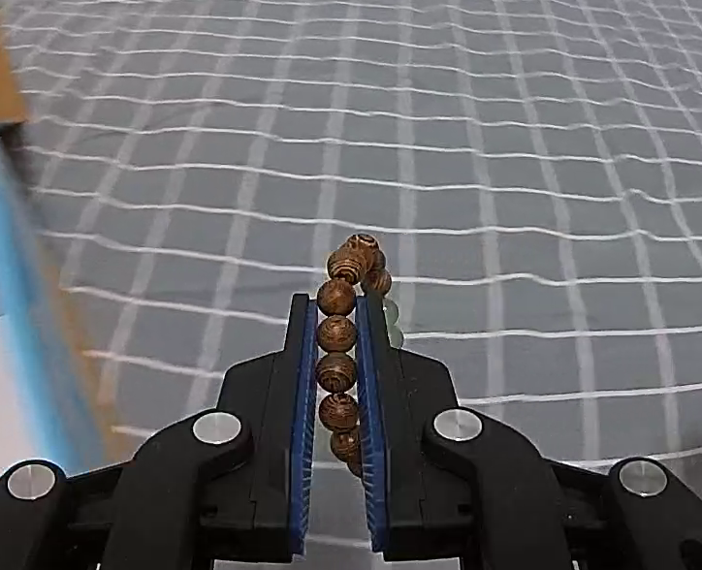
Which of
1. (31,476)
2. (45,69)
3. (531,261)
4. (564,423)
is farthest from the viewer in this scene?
(45,69)

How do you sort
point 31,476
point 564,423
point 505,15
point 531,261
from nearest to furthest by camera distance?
point 31,476 < point 564,423 < point 531,261 < point 505,15

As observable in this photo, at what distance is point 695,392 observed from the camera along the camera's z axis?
0.291 meters

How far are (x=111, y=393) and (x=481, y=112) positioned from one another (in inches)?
12.71

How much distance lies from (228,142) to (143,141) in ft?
0.213

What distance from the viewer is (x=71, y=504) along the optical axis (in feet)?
0.219

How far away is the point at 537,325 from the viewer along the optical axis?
12.47 inches

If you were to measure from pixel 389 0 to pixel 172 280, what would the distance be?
38.2cm

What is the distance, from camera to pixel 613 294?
0.330 meters

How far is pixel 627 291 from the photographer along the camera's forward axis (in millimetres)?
330

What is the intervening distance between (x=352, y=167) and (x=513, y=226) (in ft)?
0.367

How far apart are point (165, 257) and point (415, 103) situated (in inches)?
8.79

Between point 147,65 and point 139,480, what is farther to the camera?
point 147,65

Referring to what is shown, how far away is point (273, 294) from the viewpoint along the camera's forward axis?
0.325 meters

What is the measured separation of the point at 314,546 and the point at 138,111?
13.20 inches

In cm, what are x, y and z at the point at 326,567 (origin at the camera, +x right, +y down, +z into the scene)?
(-1.0, 12.9, 24.8)

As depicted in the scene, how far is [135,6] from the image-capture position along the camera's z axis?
1.758 ft

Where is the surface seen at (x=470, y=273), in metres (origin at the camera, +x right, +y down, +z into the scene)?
(0.068, -0.005, 0.337)

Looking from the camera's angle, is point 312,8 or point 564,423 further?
point 312,8

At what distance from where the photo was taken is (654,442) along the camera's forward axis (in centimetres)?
27.7

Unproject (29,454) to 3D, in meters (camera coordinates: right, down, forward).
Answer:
(-0.159, 0.092, 0.262)

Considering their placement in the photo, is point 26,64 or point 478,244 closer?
point 478,244

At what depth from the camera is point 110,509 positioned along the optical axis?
6.9cm
